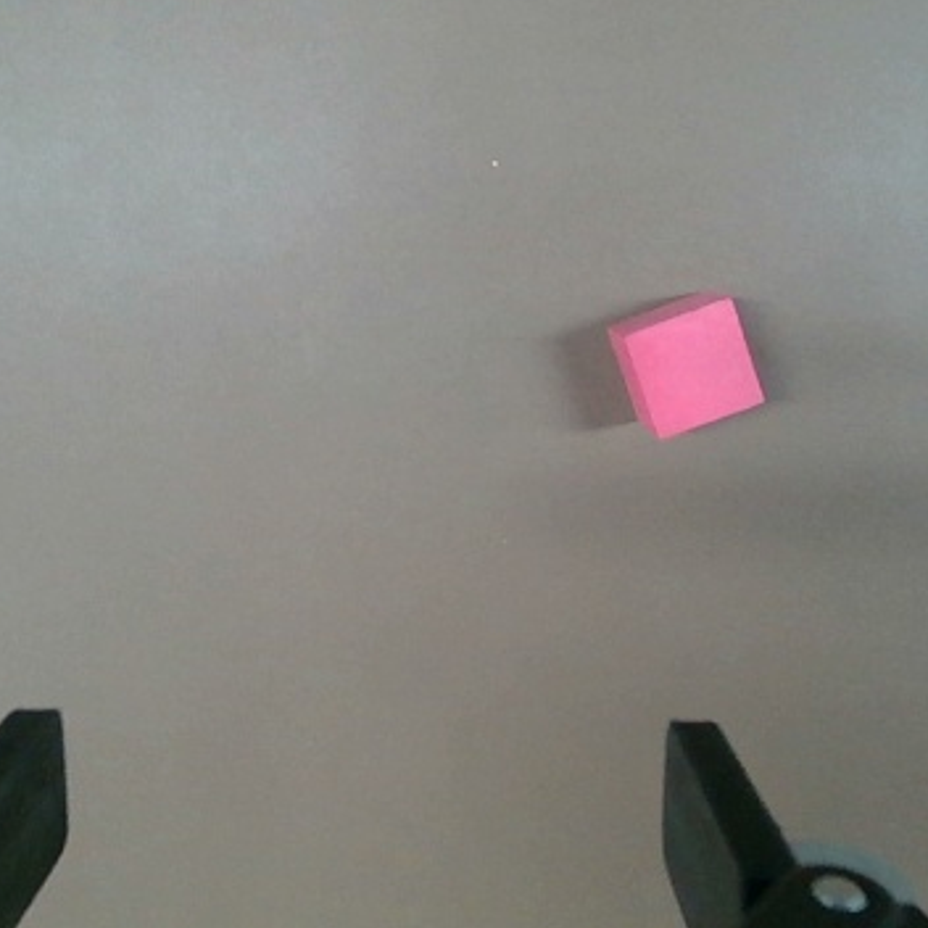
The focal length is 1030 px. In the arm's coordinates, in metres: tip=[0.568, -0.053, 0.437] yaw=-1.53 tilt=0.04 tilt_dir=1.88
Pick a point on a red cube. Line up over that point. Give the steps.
Red cube: pixel (686, 367)
Where the gripper would land: (443, 422)
Error right in the image ≈ 0.129 m
Error up in the image ≈ 0.036 m
Image right, in the arm's axes = (cos(yaw), sin(yaw)) = (cos(-1.53), sin(-1.53)) = (0.041, -0.999)
Image up, in the arm's axes = (-sin(yaw), cos(yaw)) = (0.999, 0.041)
Move = error right × image right + error up × image up = 0.129 × (0.041, -0.999) + 0.036 × (0.999, 0.041) = (0.041, -0.127) m
Goal = tip + move = (0.568, -0.053) + (0.041, -0.127) = (0.609, -0.180) m
Length of the move = √(0.041² + (-0.127)²) = 0.133 m
Already lined up (within 0.02 m)? 0.133 ≥ 0.02, so no
